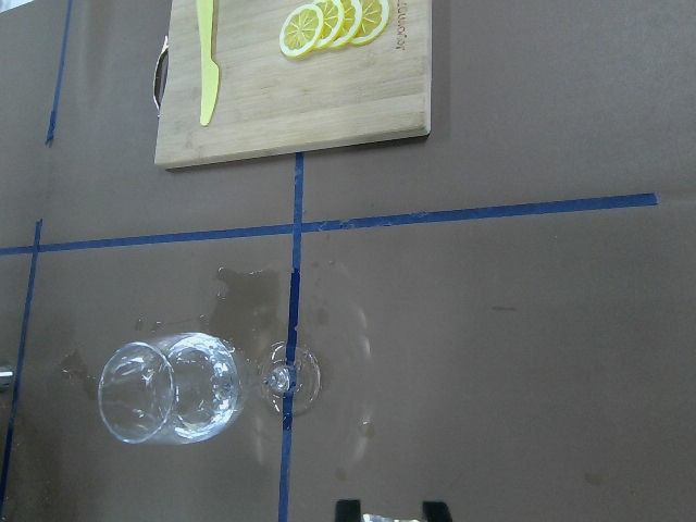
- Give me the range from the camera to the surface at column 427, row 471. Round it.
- around 43 centimeters
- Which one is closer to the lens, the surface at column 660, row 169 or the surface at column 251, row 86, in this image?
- the surface at column 660, row 169
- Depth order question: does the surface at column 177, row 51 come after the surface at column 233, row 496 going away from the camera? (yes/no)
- yes
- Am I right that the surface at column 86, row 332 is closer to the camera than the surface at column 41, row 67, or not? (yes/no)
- yes
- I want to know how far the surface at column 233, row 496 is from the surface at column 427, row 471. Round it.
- around 20 centimeters
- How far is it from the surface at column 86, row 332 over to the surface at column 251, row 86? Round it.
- around 36 centimeters
